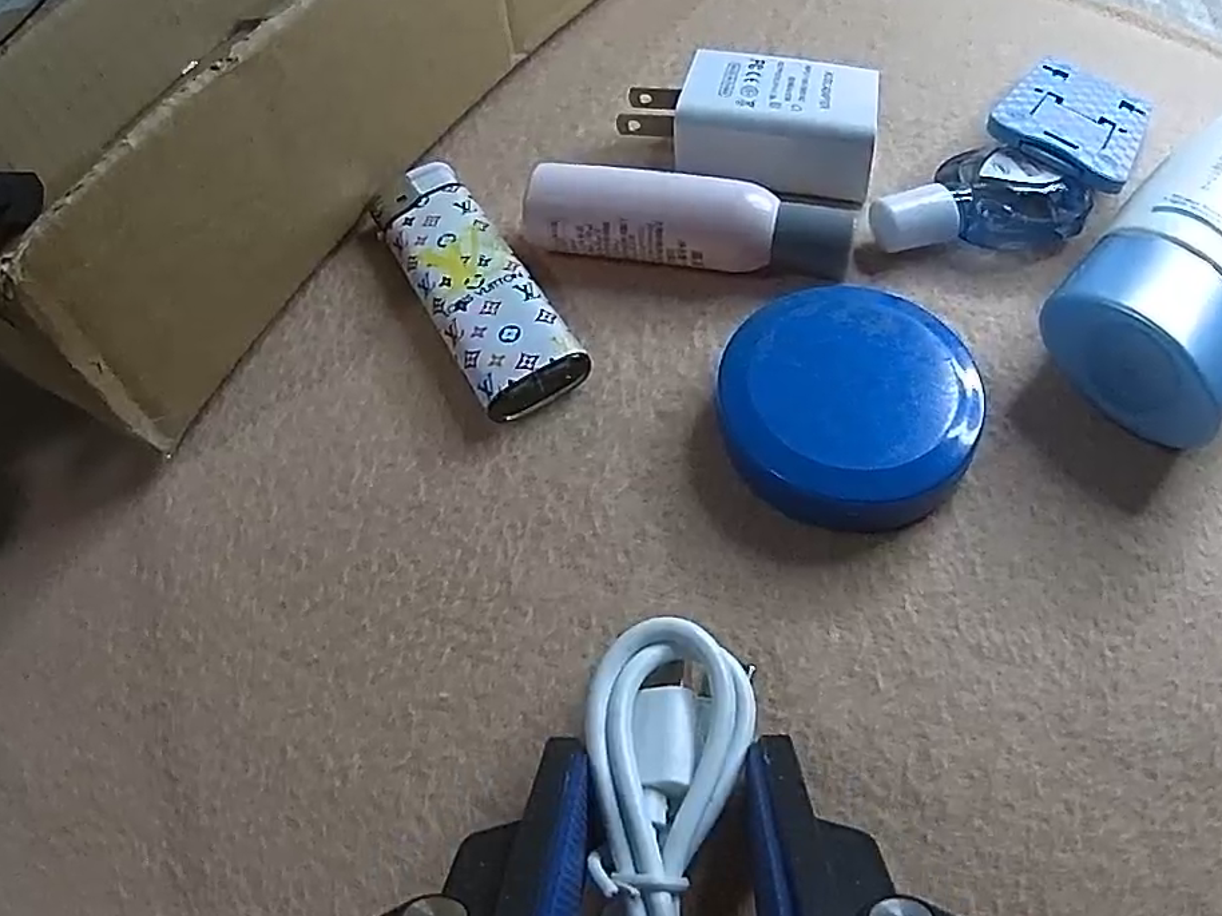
One person says the patterned lighter is left of the blue-capped sunscreen tube in the camera view; another says right. Which word did the mistaken person use: right or left?
right
If the centre marker had to be moved to sit on the blue-capped sunscreen tube, should the marker go left or right?
right
Which way should a wrist camera swing, right or left, to re-center its view from the patterned lighter to the small white bottle at x=915, y=215?
right
Would cropping away the right half of the photo leave the blue cloth at x=1070, y=118 in it?
no
